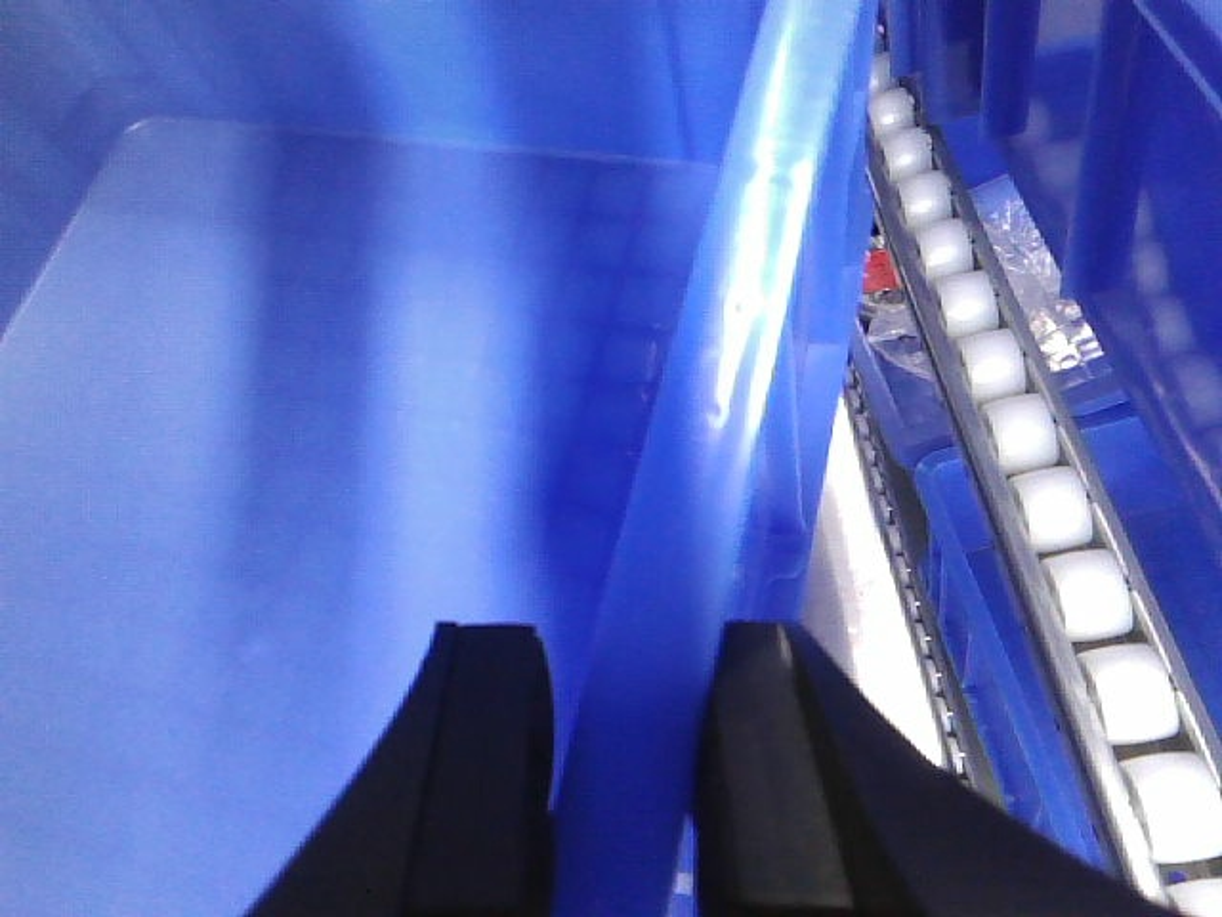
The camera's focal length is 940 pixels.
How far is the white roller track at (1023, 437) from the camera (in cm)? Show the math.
Actual size ≈ 3.2 cm
Opposite edges: (1013, 395), (1032, 469)
Size in pixels = √((1032 - 1013)² + (469 - 395)²) = 76 px
Depth = focal length × actual size / size in pixels = 940 × 3.2 / 76 = 39.6 cm
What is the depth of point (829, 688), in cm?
9.6
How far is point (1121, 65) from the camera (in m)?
0.298
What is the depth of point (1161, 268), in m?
0.320
